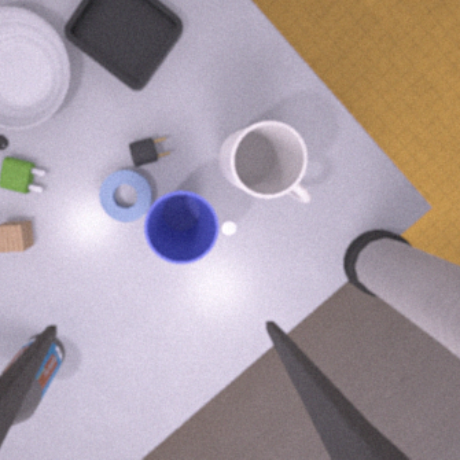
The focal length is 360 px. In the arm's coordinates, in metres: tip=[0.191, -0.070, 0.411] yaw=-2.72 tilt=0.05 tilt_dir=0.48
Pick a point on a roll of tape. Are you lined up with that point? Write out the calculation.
Roll of tape: pixel (118, 209)
Going straight down, the gripper lands at: (174, 204)
Gap right in the picture ≈ -0.072 m
Gap up in the picture ≈ -0.004 m
Picture right, in the arm's axes = (cos(yaw), sin(yaw)) = (cos(-2.72), sin(-2.72)) = (-0.912, -0.409)
Picture up, in the arm's axes = (-sin(yaw), cos(yaw)) = (0.409, -0.912)
Move = gap right × picture right + gap up × picture up = -0.072 × (-0.912, -0.409) + (-0.004) × (0.409, -0.912) = (0.064, 0.033) m
Target = tip + move = (0.191, -0.070) + (0.064, 0.033) = (0.255, -0.037) m
Distance to move = √(0.064² + 0.033²) = 0.072 m
Lined up (within 0.02 m)? 0.072 ≥ 0.02, so no
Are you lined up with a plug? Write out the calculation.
Plug: pixel (146, 151)
Going straight down, the gripper lands at: (174, 204)
Gap right in the picture ≈ -0.036 m
Gap up in the picture ≈ 0.070 m
Picture right, in the arm's axes = (cos(yaw), sin(yaw)) = (cos(-2.72), sin(-2.72)) = (-0.912, -0.409)
Picture up, in the arm's axes = (-sin(yaw), cos(yaw)) = (0.409, -0.912)
Move = gap right × picture right + gap up × picture up = -0.036 × (-0.912, -0.409) + 0.070 × (0.409, -0.912) = (0.061, -0.049) m
Target = tip + move = (0.191, -0.070) + (0.061, -0.049) = (0.252, -0.119) m
Distance to move = √(0.061² + (-0.049)²) = 0.078 m
Lined up (within 0.02 m)? 0.078 ≥ 0.02, so no
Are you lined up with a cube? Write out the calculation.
Cube: pixel (14, 236)
Going straight down, the gripper lands at: (174, 204)
Gap right in the picture ≈ -0.203 m
Gap up in the picture ≈ -0.037 m
Picture right, in the arm's axes = (cos(yaw), sin(yaw)) = (cos(-2.72), sin(-2.72)) = (-0.912, -0.409)
Picture up, in the arm's axes = (-sin(yaw), cos(yaw)) = (0.409, -0.912)
Move = gap right × picture right + gap up × picture up = -0.203 × (-0.912, -0.409) + (-0.037) × (0.409, -0.912) = (0.170, 0.117) m
Target = tip + move = (0.191, -0.070) + (0.170, 0.117) = (0.361, 0.047) m
Distance to move = √(0.170² + 0.117²) = 0.206 m
Lined up (within 0.02 m)? 0.206 ≥ 0.02, so no
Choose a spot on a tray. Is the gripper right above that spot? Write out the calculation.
Tray: pixel (124, 28)
Going straight down, the gripper lands at: (174, 204)
Gap right in the picture ≈ -0.063 m
Gap up in the picture ≈ 0.221 m
Picture right, in the arm's axes = (cos(yaw), sin(yaw)) = (cos(-2.72), sin(-2.72)) = (-0.912, -0.409)
Picture up, in the arm's axes = (-sin(yaw), cos(yaw)) = (0.409, -0.912)
Move = gap right × picture right + gap up × picture up = -0.063 × (-0.912, -0.409) + 0.221 × (0.409, -0.912) = (0.148, -0.176) m
Target = tip + move = (0.191, -0.070) + (0.148, -0.176) = (0.339, -0.246) m
Distance to move = √(0.148² + (-0.176)²) = 0.230 m
Lined up (within 0.02 m)? 0.230 ≥ 0.02, so no
